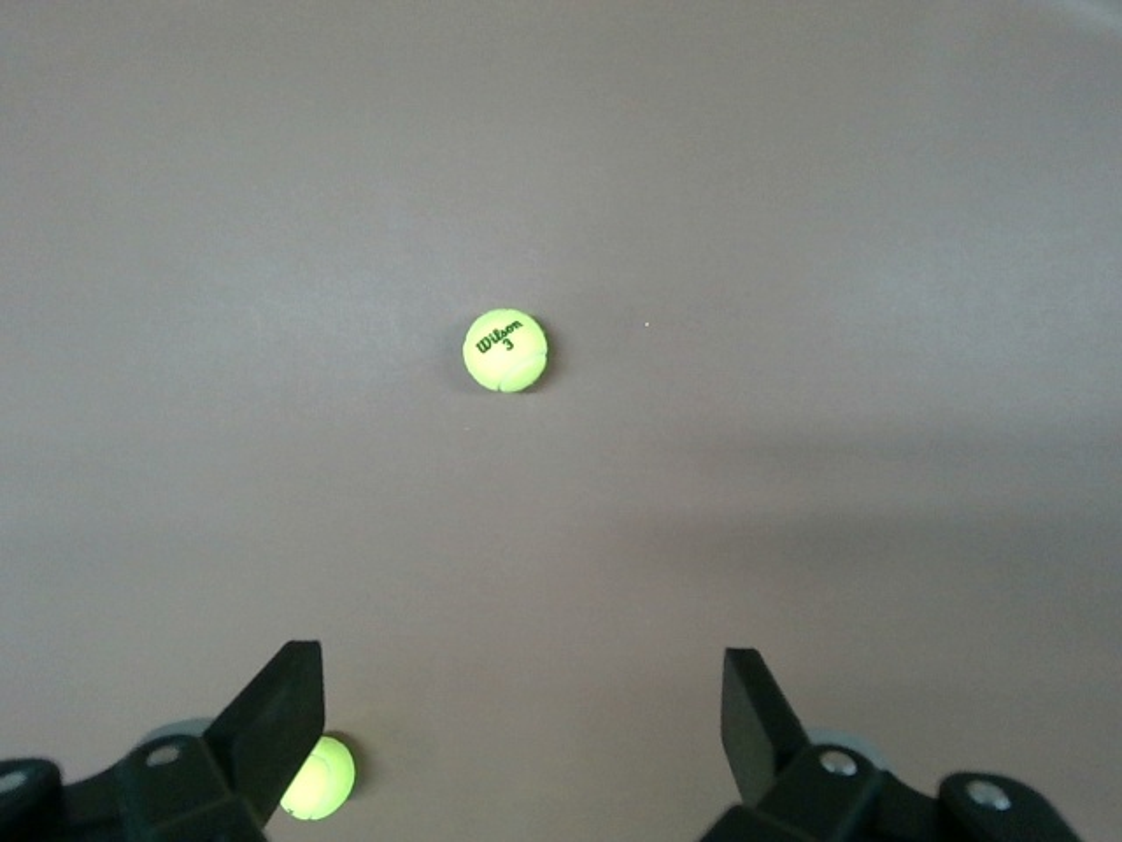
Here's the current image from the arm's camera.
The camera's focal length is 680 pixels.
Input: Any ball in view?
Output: Yes.
